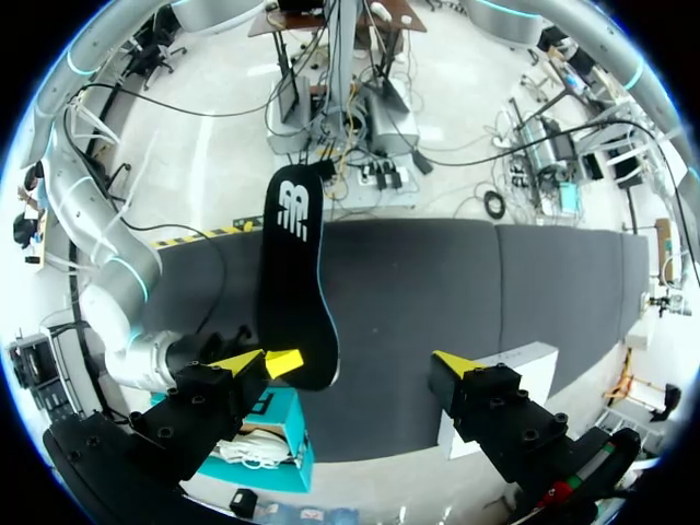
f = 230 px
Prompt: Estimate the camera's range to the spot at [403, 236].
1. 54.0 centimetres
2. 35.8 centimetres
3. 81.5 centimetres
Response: 1

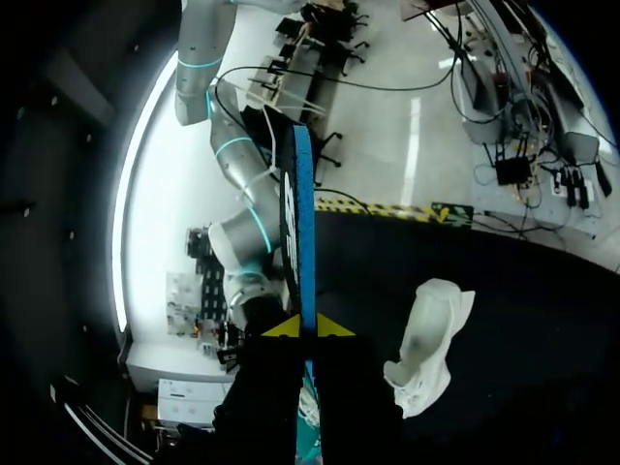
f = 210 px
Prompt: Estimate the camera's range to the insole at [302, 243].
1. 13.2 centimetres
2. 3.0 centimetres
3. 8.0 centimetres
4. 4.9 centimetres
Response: 3

